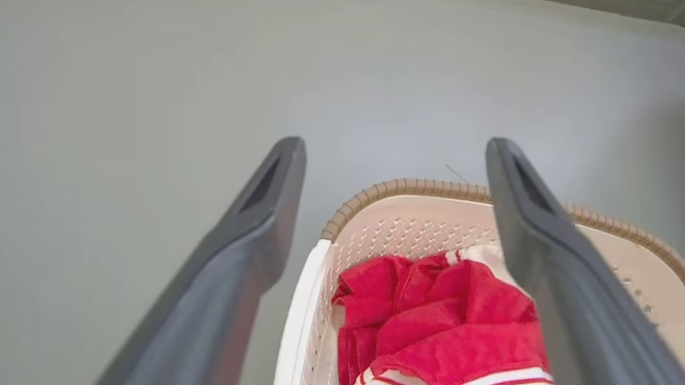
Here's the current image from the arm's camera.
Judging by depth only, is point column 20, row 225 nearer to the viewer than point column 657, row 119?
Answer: yes
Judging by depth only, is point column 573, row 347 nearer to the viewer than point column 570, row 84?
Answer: yes
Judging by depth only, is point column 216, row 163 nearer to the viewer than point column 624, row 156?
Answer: yes
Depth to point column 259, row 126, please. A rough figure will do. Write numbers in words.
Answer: four hundred seventy-three millimetres
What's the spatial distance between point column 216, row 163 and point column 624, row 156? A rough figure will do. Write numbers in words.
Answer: four hundred seventy-four millimetres
